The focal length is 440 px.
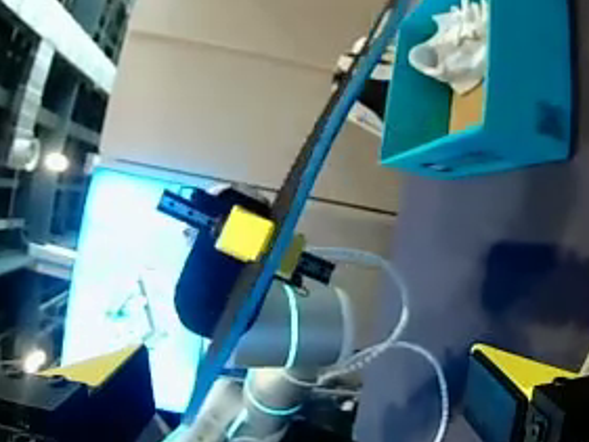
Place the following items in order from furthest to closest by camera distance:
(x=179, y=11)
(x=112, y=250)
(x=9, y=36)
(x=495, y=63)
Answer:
(x=9, y=36) > (x=179, y=11) > (x=112, y=250) > (x=495, y=63)

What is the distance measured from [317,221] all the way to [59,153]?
4.955 meters

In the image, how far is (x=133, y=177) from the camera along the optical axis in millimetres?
1877

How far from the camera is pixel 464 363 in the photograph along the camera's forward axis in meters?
0.645

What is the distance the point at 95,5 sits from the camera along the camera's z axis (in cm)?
508.3

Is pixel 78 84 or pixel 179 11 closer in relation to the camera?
pixel 179 11

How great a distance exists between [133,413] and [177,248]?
1880 millimetres

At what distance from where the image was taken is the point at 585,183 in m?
0.442

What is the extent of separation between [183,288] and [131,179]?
169.7 cm

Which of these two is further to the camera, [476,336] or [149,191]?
[149,191]

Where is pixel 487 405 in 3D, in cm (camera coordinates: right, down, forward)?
(4.9, 4.9, 10.0)

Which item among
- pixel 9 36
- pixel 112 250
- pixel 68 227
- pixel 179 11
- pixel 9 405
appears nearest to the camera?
pixel 9 405

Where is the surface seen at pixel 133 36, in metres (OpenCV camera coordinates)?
(-0.829, -0.922, 1.997)

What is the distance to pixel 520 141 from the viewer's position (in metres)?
0.469

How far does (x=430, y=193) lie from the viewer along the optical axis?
885 mm

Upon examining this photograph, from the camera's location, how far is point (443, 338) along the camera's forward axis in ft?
2.388

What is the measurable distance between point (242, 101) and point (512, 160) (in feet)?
5.647

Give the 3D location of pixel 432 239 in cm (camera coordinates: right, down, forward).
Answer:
(27.3, 3.9, 84.6)

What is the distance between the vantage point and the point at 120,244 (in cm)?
185.9

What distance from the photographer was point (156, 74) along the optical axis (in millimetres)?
2034

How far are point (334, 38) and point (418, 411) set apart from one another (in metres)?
1.895

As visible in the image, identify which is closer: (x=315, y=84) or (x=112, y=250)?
(x=112, y=250)

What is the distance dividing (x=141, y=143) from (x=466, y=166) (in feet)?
5.750
